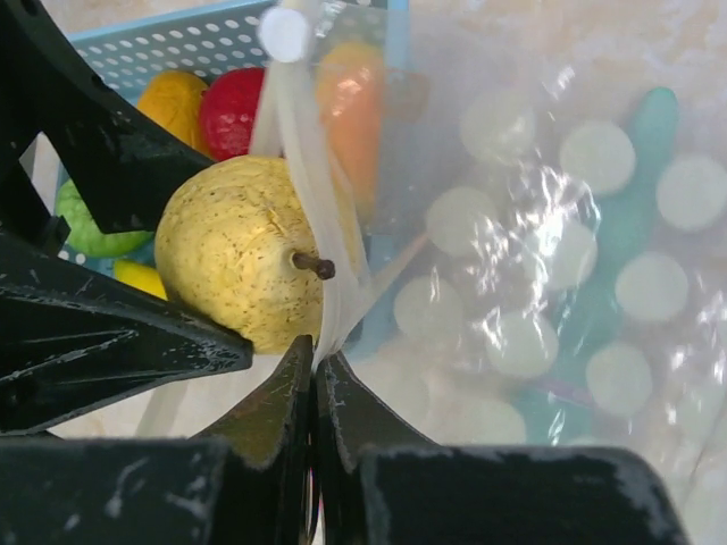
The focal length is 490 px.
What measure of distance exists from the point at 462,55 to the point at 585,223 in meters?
0.137

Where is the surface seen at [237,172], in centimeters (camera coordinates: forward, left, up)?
(15.5, 4.0, 3.2)

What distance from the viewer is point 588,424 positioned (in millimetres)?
285

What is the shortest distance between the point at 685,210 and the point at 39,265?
1.012 feet

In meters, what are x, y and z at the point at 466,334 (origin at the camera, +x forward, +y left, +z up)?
(0.299, -0.061, -0.037)

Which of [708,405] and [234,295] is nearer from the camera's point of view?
[234,295]

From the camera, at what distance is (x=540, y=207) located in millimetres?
300

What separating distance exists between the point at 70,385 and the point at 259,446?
11.0cm

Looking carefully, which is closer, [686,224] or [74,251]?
[686,224]

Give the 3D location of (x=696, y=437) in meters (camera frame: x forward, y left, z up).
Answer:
(0.268, -0.175, -0.087)

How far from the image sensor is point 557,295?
29.2 cm

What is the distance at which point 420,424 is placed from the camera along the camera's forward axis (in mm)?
303

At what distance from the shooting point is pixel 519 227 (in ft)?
0.983

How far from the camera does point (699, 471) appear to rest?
10.49 inches

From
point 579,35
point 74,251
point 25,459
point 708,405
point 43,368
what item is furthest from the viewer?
point 74,251

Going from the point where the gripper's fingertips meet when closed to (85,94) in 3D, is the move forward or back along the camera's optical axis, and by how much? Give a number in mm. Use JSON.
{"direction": "forward", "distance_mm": 20}

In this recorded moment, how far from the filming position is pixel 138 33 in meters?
0.324

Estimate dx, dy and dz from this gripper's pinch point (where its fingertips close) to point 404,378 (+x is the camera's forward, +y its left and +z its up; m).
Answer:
(0.155, -0.040, -0.044)

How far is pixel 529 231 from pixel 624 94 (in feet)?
0.318

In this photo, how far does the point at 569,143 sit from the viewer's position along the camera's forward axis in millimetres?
301

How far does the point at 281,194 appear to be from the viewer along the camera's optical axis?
150 millimetres

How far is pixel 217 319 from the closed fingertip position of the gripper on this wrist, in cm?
3.1

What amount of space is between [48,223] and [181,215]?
0.088 metres

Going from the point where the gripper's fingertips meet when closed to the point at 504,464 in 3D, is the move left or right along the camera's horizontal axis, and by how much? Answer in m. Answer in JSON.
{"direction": "right", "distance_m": 0.024}

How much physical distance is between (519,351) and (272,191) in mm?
200

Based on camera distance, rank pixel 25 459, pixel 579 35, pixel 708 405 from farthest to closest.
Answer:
1. pixel 579 35
2. pixel 708 405
3. pixel 25 459

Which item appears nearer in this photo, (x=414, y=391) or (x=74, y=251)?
(x=414, y=391)
